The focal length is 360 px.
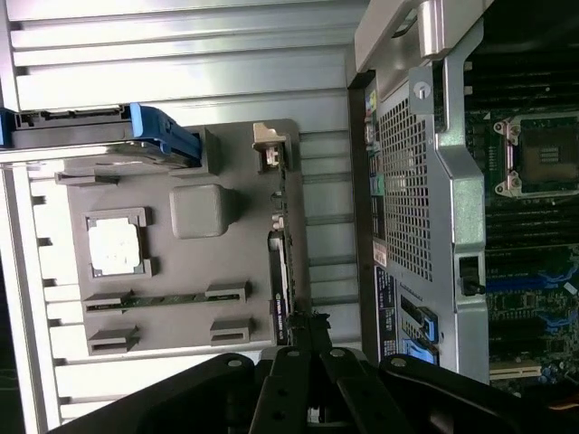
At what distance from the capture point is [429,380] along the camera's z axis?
0.305 feet

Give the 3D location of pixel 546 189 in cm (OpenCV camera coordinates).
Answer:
(23.6, -2.9, 32.1)

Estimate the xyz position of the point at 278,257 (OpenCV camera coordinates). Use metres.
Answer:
(-0.008, 0.026, 0.260)

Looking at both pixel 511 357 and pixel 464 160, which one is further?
pixel 511 357

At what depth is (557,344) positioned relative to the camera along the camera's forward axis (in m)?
0.335

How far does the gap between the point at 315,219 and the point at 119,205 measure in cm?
18.2

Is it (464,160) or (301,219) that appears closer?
(464,160)

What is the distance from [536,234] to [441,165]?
21.5cm

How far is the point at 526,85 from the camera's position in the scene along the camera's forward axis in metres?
0.314

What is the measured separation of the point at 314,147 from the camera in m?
0.337

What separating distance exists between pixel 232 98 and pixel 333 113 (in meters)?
0.095

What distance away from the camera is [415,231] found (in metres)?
0.222

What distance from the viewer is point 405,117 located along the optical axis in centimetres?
22.3

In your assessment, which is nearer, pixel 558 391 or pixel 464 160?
pixel 464 160

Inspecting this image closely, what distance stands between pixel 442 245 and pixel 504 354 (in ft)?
0.739

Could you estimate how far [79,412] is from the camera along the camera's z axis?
35.9cm

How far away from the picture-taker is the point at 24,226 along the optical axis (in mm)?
342

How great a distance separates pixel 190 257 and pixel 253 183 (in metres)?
0.091

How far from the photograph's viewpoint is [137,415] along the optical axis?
0.076 meters

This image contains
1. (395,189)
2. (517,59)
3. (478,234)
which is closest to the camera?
(478,234)

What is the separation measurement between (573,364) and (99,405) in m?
0.469

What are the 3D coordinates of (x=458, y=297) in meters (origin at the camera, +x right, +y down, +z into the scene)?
(0.084, 0.038, 0.176)

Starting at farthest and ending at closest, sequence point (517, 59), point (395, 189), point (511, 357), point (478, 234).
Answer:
point (511, 357), point (517, 59), point (395, 189), point (478, 234)
